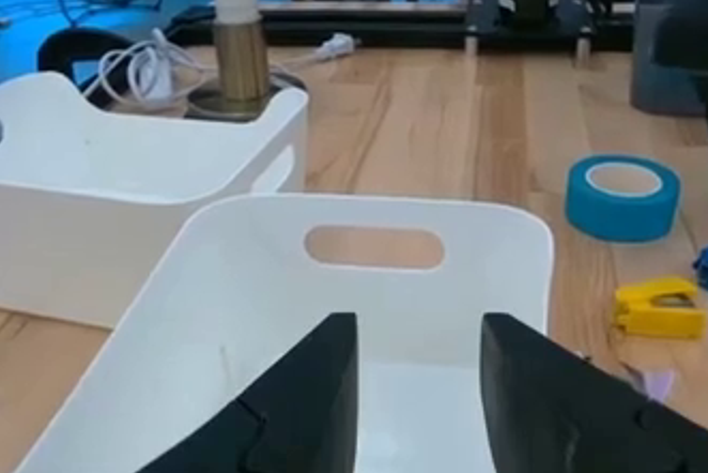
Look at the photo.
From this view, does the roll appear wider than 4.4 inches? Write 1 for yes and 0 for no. 0
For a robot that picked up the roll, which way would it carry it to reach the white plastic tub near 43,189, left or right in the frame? left
